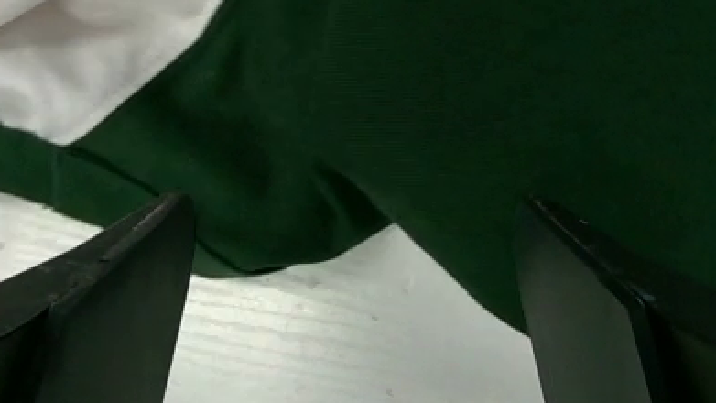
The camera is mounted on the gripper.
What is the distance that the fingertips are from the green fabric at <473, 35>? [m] 0.048 meters
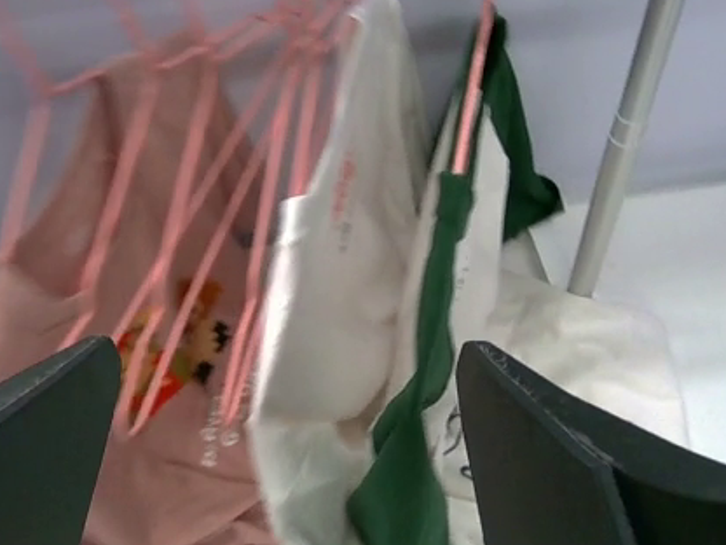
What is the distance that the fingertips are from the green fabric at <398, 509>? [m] 0.303 meters
